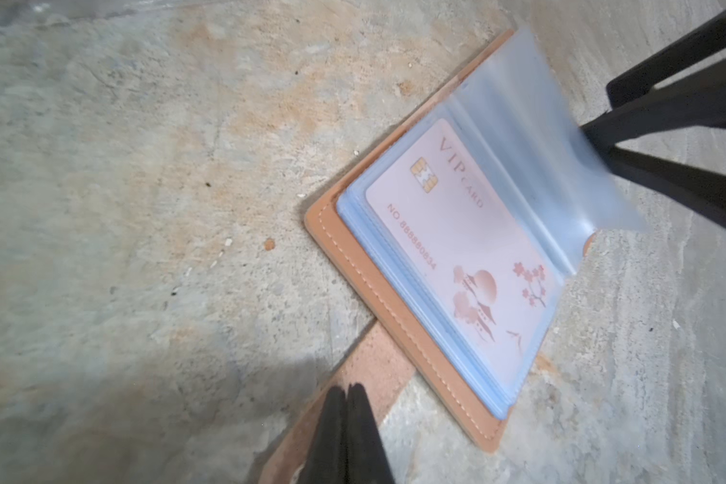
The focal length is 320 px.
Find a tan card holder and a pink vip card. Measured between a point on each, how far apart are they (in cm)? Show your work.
Tan card holder: at (484, 428), depth ≈ 11.4 cm
Pink vip card: at (487, 276), depth ≈ 12.7 cm
Offset in the image plane ≈ 4.8 cm
Depth offset = 12.7 - 11.4 = 1.3 cm
Total distance = √(offset in the image plane² + depth offset²) = √(4.8² + 1.3²) = 5.0 cm
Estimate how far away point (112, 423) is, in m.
0.073
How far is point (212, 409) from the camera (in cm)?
8.2
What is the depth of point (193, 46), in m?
0.100
